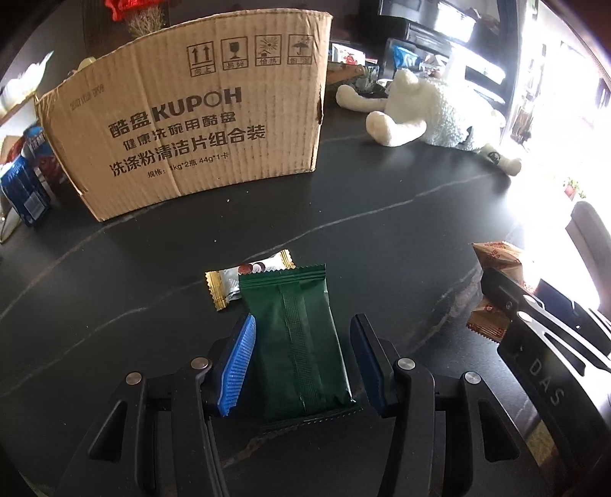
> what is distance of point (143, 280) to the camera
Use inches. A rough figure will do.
6 inches
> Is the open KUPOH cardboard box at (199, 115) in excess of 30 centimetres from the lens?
no
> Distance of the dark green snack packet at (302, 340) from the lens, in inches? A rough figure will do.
5 inches
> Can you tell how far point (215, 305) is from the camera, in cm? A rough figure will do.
14 centimetres
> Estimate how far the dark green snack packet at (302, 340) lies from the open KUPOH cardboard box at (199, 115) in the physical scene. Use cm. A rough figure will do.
16 centimetres
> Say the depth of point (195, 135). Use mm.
144 millimetres
